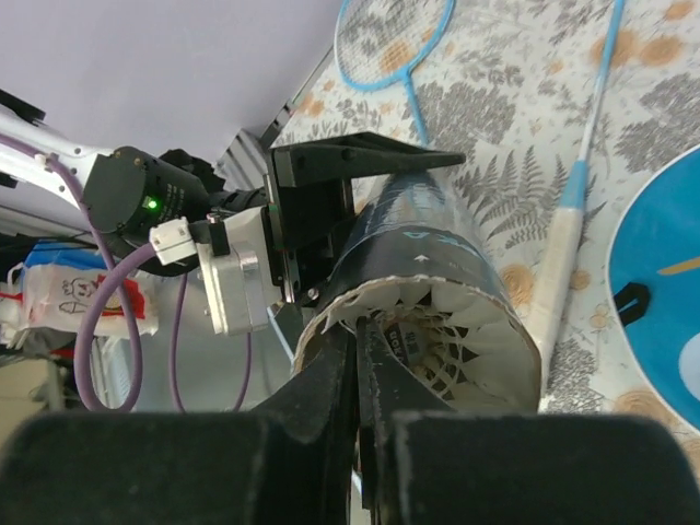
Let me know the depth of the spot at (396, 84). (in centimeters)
60.9 centimeters
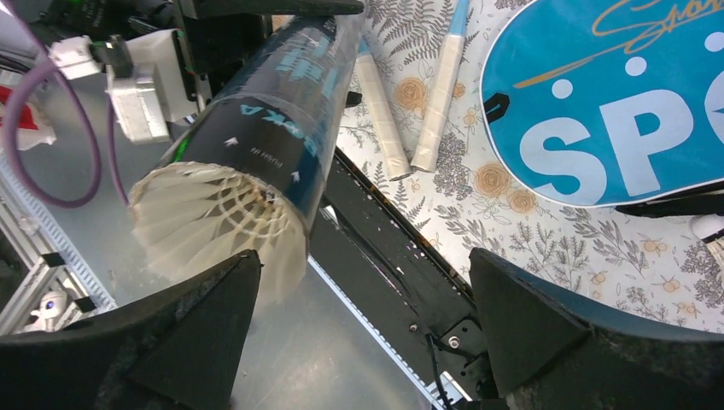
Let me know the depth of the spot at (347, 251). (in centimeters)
49.8 centimeters
